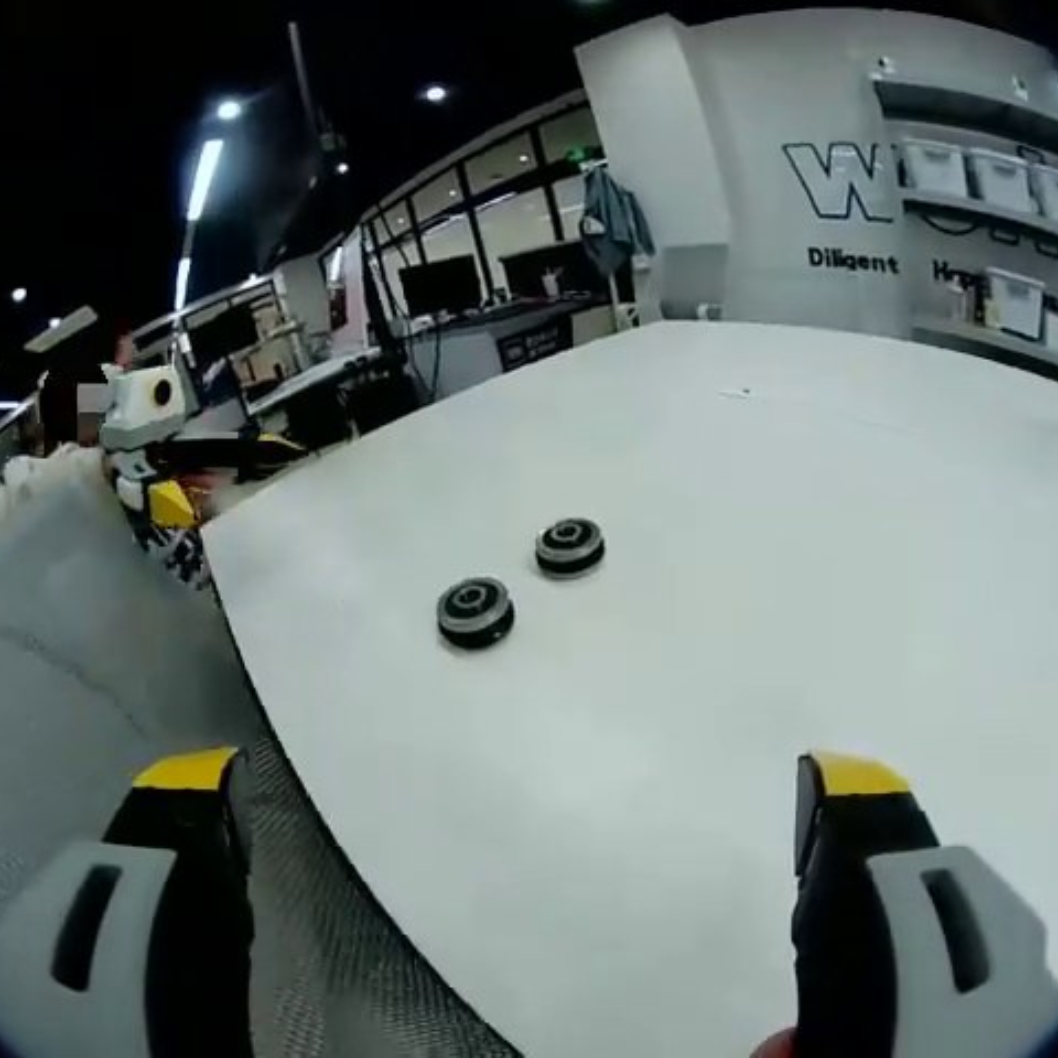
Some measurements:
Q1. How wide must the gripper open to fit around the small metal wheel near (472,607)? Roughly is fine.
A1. It measures about 4 centimeters.

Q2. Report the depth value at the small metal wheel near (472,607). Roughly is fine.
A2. 25 centimeters from the camera.

